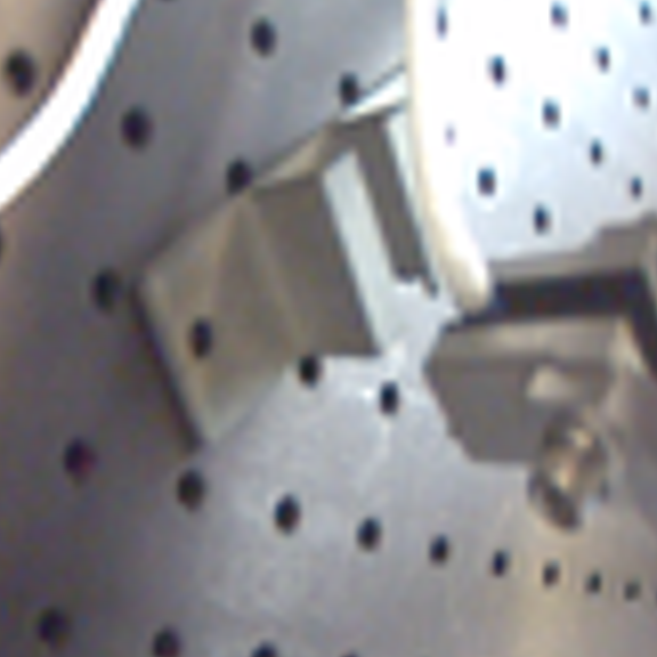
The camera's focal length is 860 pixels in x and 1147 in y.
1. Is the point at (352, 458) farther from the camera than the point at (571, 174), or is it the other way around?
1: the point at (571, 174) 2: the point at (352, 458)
1
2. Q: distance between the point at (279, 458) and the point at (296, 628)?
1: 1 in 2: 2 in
1
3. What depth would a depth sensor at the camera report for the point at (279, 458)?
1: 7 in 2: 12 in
1
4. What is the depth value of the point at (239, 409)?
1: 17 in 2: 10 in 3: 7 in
3
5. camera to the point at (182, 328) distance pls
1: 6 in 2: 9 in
1
